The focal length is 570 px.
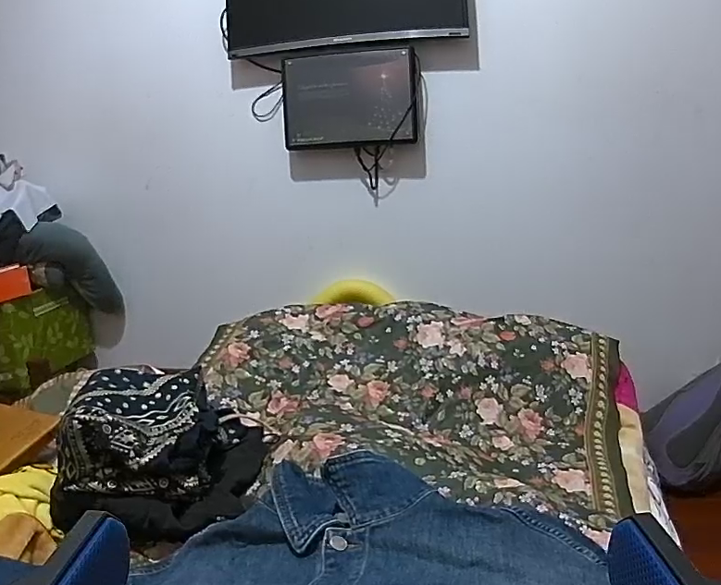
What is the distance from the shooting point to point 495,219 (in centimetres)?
167.1

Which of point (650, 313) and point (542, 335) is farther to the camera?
point (650, 313)

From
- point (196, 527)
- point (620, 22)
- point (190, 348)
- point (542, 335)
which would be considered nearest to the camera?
point (196, 527)

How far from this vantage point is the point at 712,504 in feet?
4.306

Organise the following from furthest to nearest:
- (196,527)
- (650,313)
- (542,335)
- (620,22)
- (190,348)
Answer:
1. (190,348)
2. (650,313)
3. (620,22)
4. (542,335)
5. (196,527)

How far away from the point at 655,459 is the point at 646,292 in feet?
1.718

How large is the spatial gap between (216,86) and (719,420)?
182.8 cm

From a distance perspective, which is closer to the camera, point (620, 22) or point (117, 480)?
point (117, 480)

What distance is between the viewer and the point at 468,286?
173.4 centimetres

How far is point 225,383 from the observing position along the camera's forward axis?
0.914 m

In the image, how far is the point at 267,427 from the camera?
2.719 feet

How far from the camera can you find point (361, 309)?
1.072 metres

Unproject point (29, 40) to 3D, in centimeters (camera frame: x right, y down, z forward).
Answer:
(-127.6, -102.7, 180.0)

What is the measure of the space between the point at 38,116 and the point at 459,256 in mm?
1635

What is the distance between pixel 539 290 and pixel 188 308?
3.834ft

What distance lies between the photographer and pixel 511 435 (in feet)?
2.789

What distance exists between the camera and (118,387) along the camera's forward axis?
715 mm

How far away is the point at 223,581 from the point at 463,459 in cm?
37.6

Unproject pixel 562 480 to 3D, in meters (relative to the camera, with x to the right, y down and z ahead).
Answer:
(0.280, 0.254, 0.720)

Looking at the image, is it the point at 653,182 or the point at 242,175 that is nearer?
the point at 653,182

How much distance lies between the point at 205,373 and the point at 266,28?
1.151 metres

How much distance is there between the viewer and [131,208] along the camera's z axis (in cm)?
187.2

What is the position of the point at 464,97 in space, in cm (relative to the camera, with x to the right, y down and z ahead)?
(30.2, -58.2, 160.0)
